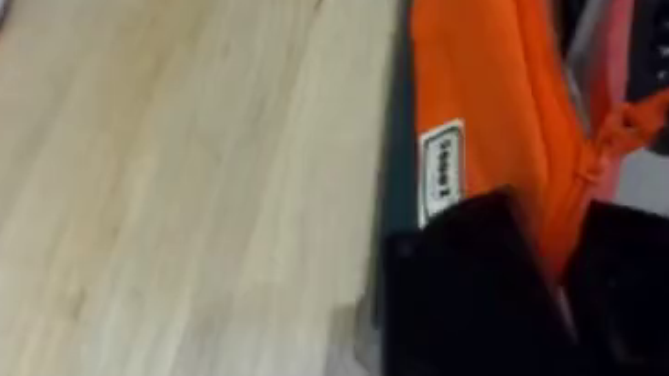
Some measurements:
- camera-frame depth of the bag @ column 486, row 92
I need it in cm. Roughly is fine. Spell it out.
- Twenty centimetres
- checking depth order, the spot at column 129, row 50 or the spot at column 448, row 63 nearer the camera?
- The spot at column 448, row 63
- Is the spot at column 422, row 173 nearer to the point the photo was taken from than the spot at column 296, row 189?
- Yes
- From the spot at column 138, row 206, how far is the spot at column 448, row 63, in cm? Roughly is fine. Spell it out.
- Thirteen centimetres
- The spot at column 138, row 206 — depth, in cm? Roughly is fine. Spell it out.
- Twenty-seven centimetres
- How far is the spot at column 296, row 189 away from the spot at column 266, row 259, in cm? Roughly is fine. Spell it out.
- Three centimetres
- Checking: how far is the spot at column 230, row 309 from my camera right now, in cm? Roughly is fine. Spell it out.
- Twenty-six centimetres
